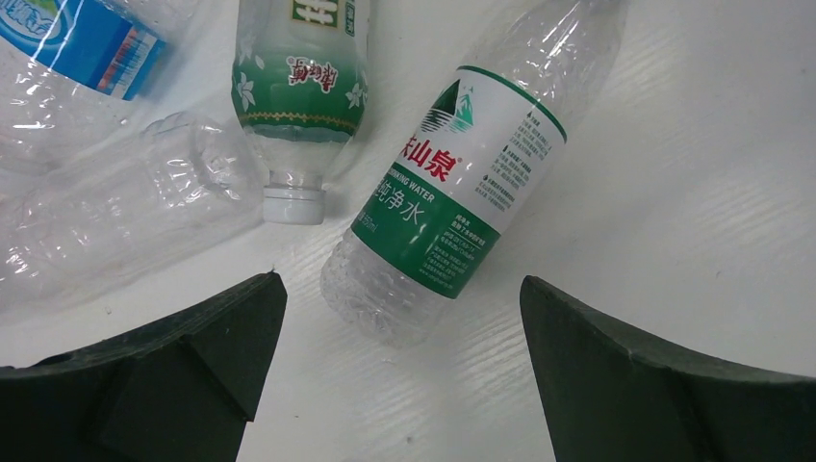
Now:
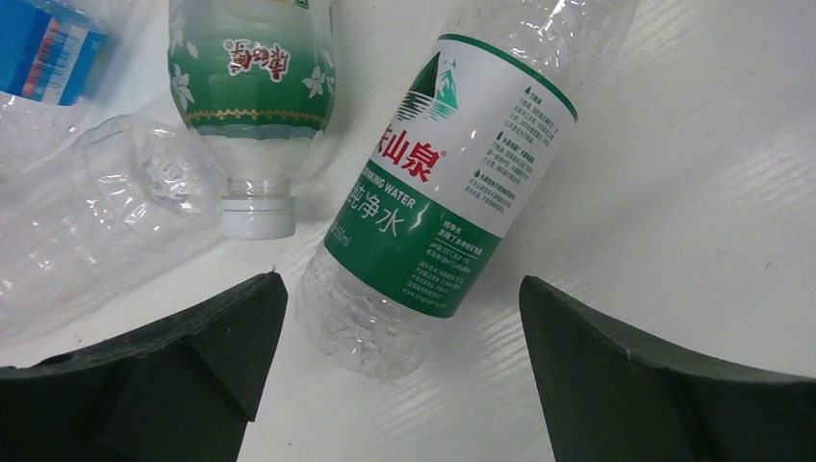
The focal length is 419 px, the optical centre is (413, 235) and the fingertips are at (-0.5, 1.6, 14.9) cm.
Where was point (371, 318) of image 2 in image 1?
[391, 292]
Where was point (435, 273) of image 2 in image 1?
[446, 257]
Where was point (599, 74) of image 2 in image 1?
[585, 106]
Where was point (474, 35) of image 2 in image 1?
[489, 68]
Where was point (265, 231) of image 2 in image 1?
[300, 217]
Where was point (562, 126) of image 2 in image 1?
[554, 145]
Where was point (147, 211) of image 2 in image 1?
[202, 193]
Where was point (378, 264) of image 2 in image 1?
[400, 246]
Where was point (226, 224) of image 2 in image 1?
[266, 209]
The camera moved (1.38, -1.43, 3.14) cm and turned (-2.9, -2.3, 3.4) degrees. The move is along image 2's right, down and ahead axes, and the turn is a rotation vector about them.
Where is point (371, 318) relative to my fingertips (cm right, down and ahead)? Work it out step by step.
In image 1: (391, 292)
Lens distortion: small
With the camera's turn undone = (391, 292) rotated by (2.9, 2.3, -3.4) degrees = (411, 271)
Parallax in y = 271 - 318 = -47 px
Pixels from centre = 271 - 235 = 36 px
Depth = (focal length * move down - pixels from centre * move ahead) / parallax = (419 * (-1.43) - 36 * 3.14) / (-47) = (-599.17 - 113.04) / (-47) = -712.21 / (-47) = 15.2 cm
Right of the camera = (x - centre x) * depth / focal length = (371 - 413) * 15.2 / 419 = -1.5 cm
Down from the camera = (y - centre y) * depth / focal length = (318 - 235) * 15.2 / 419 = 3.0 cm
From the fingertips = (right, down, depth) - fingertips = (-1.5, 3.0, 15.2) - (-0.5, 1.6, 14.9) = (-1.0, 1.4, 0.3) cm
Is that point where the fingertips would close? yes
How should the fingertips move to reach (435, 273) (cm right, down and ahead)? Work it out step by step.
In image 1: (446, 257)
Lens distortion: small
With the camera's turn undone = (446, 257) rotated by (2.9, 2.3, -3.4) degrees = (464, 233)
Parallax in y = 233 - 273 = -40 px
Pixels from centre = 233 - 235 = -2 px
Depth = (focal length * move down - pixels from centre * move ahead) / parallax = (419 * (-1.43) - (-2) * 3.14) / (-40) = (-599.17 - (-6.28)) / (-40) = -592.89 / (-40) = 14.8 cm
Right of the camera = (x - centre x) * depth / focal length = (435 - 413) * 14.8 / 419 = 0.8 cm
Down from the camera = (y - centre y) * depth / focal length = (273 - 235) * 14.8 / 419 = 1.3 cm
From the fingertips = (right, down, depth) - fingertips = (0.8, 1.3, 14.8) - (-0.5, 1.6, 14.9) = (1.3, -0.3, -0.1) cm
Is that point where the fingertips would close? yes
